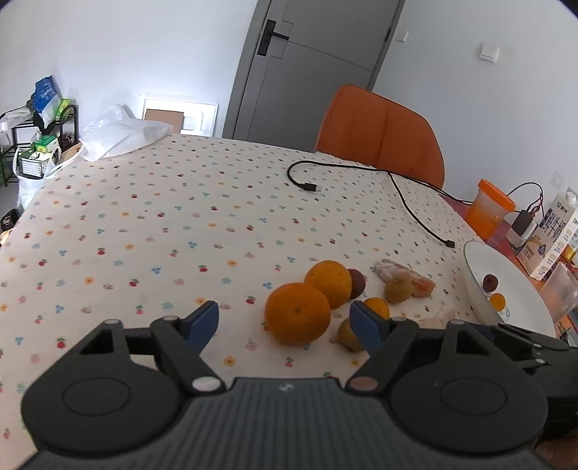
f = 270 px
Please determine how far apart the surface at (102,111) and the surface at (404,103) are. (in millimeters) The surface at (102,111) and the surface at (404,103) sit about 1823mm from each other.
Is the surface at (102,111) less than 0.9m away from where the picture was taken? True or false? False
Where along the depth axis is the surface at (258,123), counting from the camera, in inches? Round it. The distance between the lens and the surface at (258,123) is 62in.
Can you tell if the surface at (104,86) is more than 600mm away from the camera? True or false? True
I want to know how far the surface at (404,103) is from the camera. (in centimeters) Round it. Measured from the camera, the surface at (404,103) is 129cm away.
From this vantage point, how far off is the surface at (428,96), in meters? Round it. The surface at (428,96) lies at roughly 1.11m from the camera.
